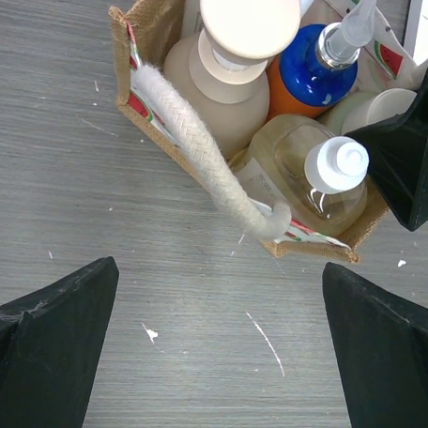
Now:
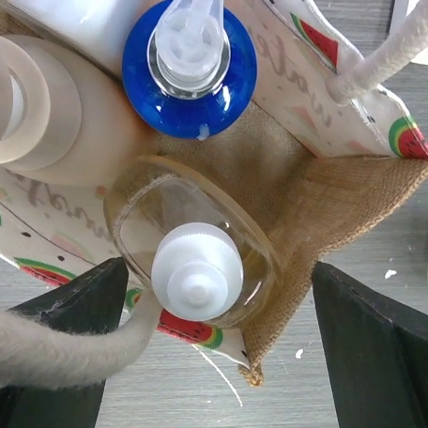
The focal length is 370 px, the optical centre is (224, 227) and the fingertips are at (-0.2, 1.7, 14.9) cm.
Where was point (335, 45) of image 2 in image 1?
[401, 58]
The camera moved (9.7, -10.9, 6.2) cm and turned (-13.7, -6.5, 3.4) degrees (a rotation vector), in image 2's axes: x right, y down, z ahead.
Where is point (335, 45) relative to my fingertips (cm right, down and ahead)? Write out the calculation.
In image 1: (401, 58)
Lens distortion: small
With the camera's turn undone = (401, 58) rotated by (13.7, 6.5, -3.4) degrees = (476, -98)
Parallax in y = -98 - 45 = -143 px
Pixels from centre = -98 - 227 = -325 px
Depth = (focal length * move down - pixels from centre * move ahead) / parallax = (370 * (-10.9) - (-325) * 6.2) / (-143) = (-4033 - (-2015)) / (-143) = -2018 / (-143) = 14.1 cm
Right of the camera = (x - centre x) * depth / focal length = (335 - 224) * 14.1 / 370 = 4.2 cm
Down from the camera = (y - centre y) * depth / focal length = (45 - 227) * 14.1 / 370 = -6.9 cm
Offset = (right, down, depth) - fingertips = (4.2, -6.9, 14.1) - (-0.2, 1.7, 14.9) = (4.4, -8.6, -0.8) cm
If I closed now, would that point be between the fingertips? no
